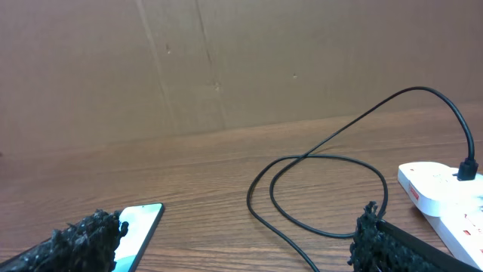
**Question:** from the fingertips, is the white power strip at pixel column 447, row 199 under 120 millimetres away
Reply YES or NO.
**Answer:** NO

**Question:** Sideways distance, fingertips to the phone at pixel column 141, row 215, in millimetres? Number only. Use signs: + is right.
**Answer:** -161

**Question:** If we only count the gripper's forward direction, how far is the phone at pixel column 141, row 215 from the fingertips, in millimetres? Number only.
**Answer:** 233

